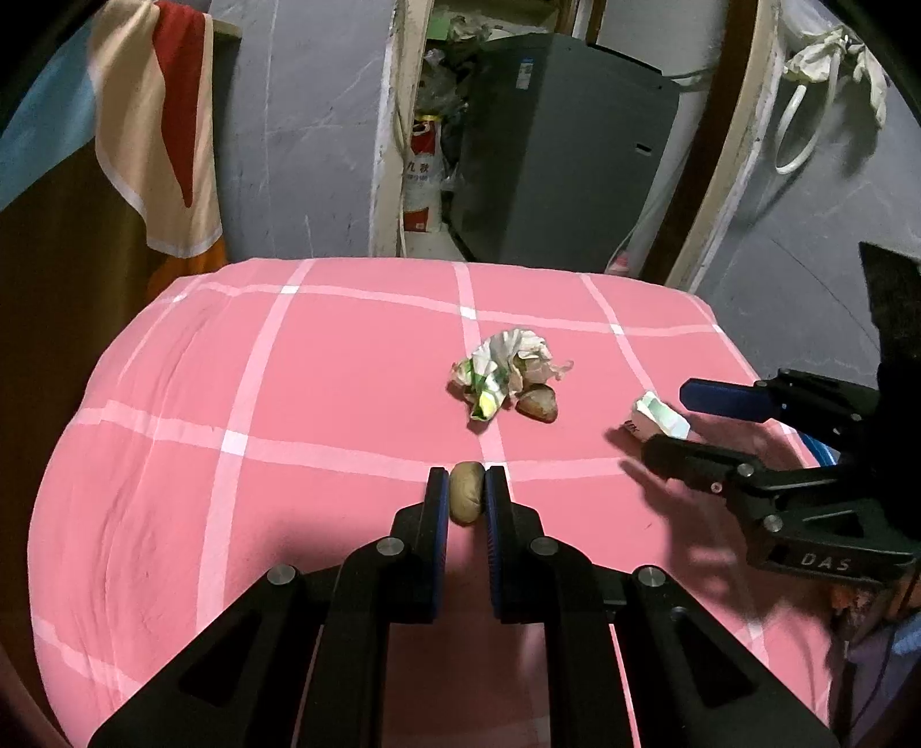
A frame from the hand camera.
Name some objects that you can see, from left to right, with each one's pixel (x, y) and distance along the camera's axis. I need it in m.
1. brown stone: [466, 478], 0.121 m
2. crumpled paper: [508, 362], 0.147 m
3. brown stone: [537, 401], 0.158 m
4. dark gray appliance: [564, 139], 0.730 m

